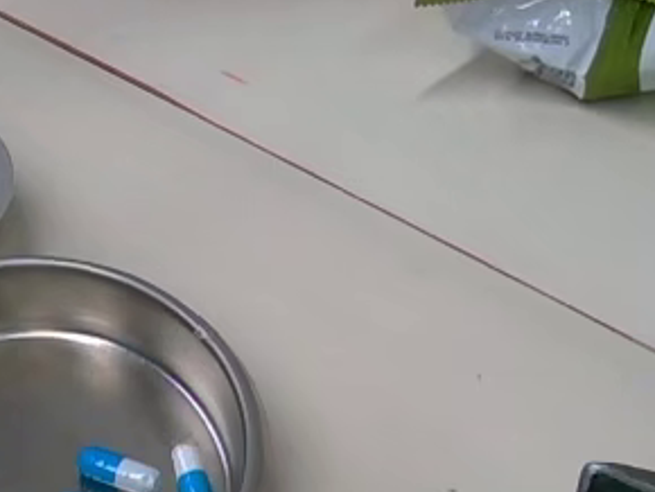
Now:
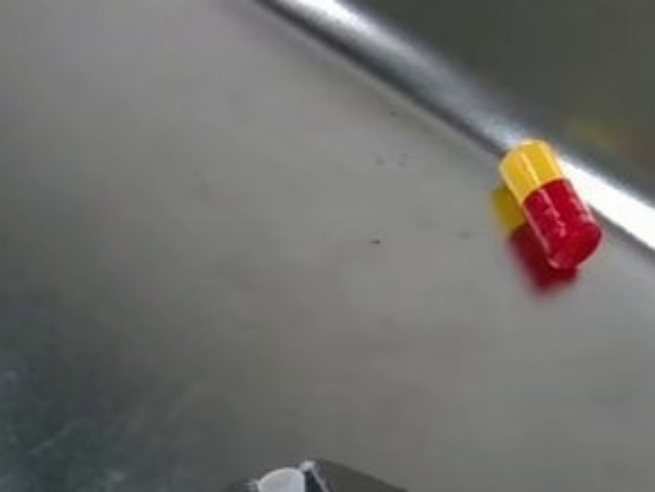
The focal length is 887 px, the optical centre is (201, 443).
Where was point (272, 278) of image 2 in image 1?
out of view
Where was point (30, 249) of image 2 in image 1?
out of view
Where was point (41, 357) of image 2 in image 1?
out of view
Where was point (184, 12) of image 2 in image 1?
out of view
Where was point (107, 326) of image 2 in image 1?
out of view
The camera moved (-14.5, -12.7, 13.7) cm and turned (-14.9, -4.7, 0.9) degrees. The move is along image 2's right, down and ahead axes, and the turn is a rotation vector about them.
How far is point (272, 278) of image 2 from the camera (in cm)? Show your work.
In image 1: out of view, so can't triangulate
Estimated depth ≈ 12.0 cm
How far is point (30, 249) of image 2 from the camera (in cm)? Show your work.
In image 1: out of view, so can't triangulate
Estimated depth ≈ 12.3 cm
